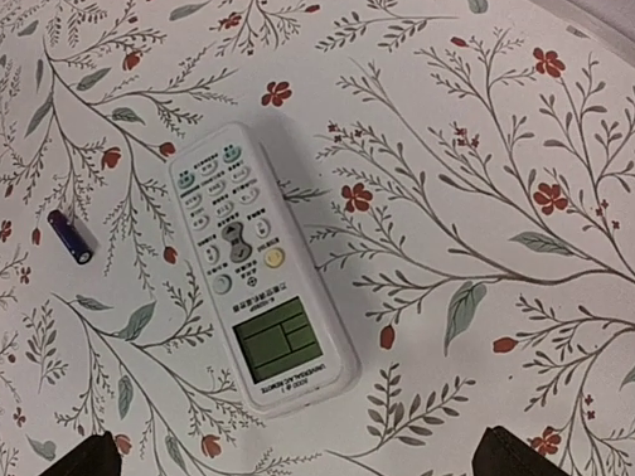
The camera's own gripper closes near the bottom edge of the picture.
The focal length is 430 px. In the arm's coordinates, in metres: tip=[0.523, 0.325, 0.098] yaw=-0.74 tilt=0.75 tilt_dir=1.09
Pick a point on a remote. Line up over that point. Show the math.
Remote: at (257, 268)
Where the gripper would land: (341, 419)
Error right in the image: about -0.030 m
Error up in the image: about 0.064 m
Image right, in the arm's axes = (cos(yaw), sin(yaw)) = (cos(-0.74), sin(-0.74)) = (0.738, -0.674)
Image up, in the arm's axes = (-sin(yaw), cos(yaw)) = (0.674, 0.738)
Move = error right * image right + error up * image up = -0.030 * (0.738, -0.674) + 0.064 * (0.674, 0.738) = (0.021, 0.067) m
Goal = tip + move = (0.523, 0.325) + (0.021, 0.067) = (0.544, 0.392) m
Distance to move = sqrt(0.021^2 + 0.067^2) = 0.070 m
Lined up to begin with (within 0.02 m)? 0.070 >= 0.02, so no
